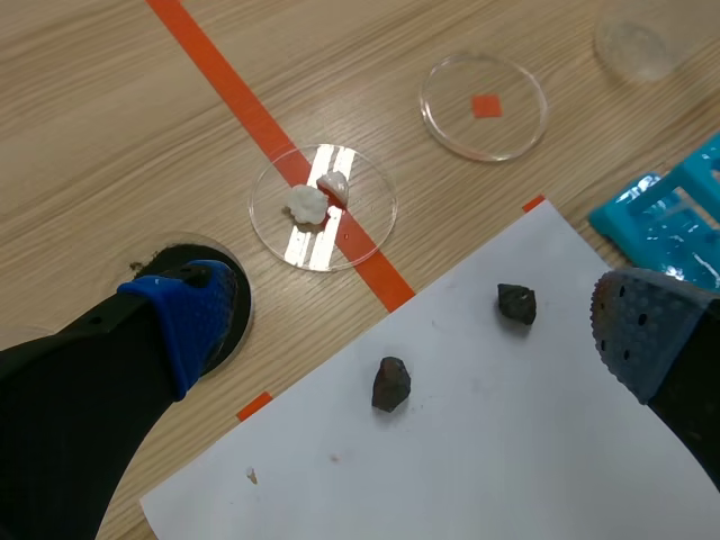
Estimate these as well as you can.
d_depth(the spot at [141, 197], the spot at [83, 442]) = 8.0 inches.
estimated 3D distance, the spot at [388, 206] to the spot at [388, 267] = 1.6 inches.
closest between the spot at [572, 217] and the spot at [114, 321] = The spot at [114, 321].
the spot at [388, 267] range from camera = 10.6 inches.
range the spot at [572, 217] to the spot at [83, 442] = 11.6 inches.
